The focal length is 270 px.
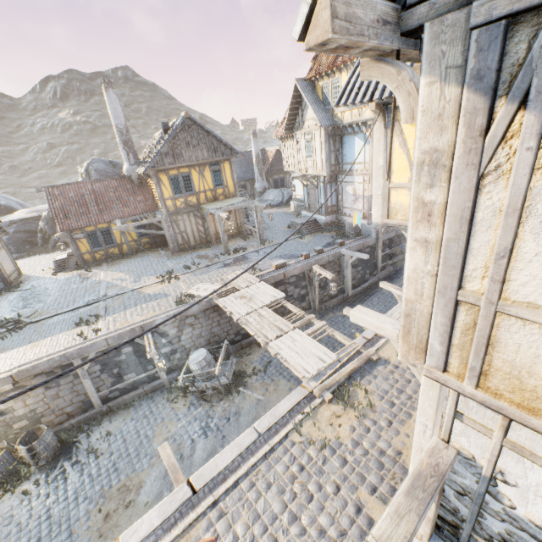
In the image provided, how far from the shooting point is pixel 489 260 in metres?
2.07

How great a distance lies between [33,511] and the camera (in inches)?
347

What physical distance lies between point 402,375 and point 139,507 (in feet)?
29.8

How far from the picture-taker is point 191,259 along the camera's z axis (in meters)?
18.7

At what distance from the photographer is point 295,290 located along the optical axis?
51.6 feet

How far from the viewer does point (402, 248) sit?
19.2 m

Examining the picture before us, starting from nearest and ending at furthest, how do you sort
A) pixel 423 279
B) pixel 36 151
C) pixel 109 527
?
pixel 423 279 < pixel 109 527 < pixel 36 151

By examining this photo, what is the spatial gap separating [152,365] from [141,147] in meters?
82.8

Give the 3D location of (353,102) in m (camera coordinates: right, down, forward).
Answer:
(2.00, -4.09, 6.56)

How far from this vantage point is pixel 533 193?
1750mm

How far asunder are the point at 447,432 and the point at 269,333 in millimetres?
7042

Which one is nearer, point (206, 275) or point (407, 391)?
point (407, 391)

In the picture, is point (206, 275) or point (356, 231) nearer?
point (206, 275)

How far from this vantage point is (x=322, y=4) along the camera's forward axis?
1.62 metres

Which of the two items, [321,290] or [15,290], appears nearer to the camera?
[321,290]

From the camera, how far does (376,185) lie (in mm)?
7395

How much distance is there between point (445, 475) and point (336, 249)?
47.3 ft

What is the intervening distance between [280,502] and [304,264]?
1136cm

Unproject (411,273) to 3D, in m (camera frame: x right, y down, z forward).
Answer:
(1.34, 0.02, 2.60)

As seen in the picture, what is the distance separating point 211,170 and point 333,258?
11.0 meters

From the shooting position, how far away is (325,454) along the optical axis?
6078 mm

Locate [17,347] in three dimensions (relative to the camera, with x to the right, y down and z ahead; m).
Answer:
(-10.98, 3.32, 11.73)

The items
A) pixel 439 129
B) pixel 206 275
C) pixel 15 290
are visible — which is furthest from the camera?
pixel 15 290
